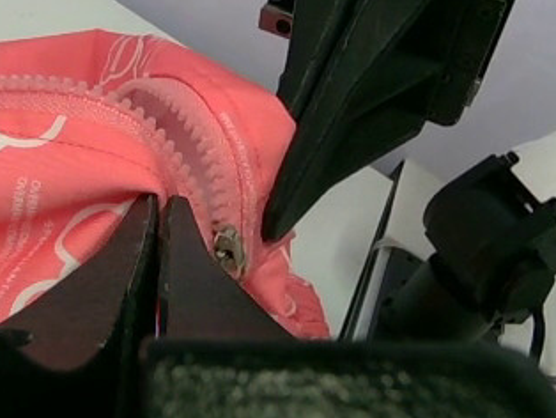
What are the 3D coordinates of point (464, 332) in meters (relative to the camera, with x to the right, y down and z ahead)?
(0.128, 0.084, 0.514)

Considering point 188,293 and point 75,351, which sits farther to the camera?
point 188,293

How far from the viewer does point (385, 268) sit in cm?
60.1

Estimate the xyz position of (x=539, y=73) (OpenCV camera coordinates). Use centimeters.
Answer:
(26.2, -13.8, 72.4)

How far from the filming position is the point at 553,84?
72.6 cm

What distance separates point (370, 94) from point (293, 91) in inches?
0.96

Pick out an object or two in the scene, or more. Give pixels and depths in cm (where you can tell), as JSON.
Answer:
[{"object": "hem", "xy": [160, 174], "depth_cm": 15.0}, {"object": "metal zipper slider", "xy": [232, 252]}]

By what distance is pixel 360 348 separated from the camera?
0.115 feet

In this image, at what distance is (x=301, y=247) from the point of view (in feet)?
1.912

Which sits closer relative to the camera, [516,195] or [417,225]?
[516,195]

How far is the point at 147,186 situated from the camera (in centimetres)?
14.5

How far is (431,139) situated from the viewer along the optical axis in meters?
0.787

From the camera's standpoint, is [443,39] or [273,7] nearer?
[443,39]

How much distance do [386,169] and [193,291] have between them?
731 mm

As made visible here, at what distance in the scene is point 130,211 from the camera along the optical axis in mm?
132

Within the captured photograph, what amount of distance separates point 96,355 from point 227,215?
10.0cm

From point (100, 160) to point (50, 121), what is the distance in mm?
17

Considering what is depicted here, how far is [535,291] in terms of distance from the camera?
48.1 centimetres
